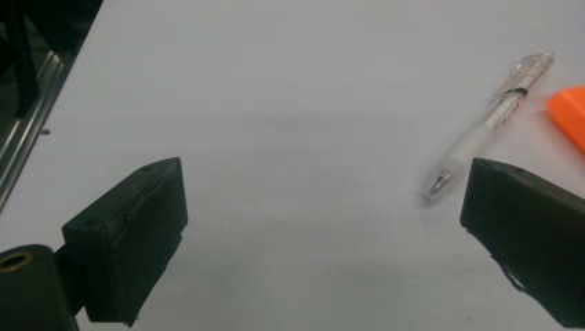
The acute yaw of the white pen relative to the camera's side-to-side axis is 46 deg.
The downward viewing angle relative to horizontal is 58 deg.
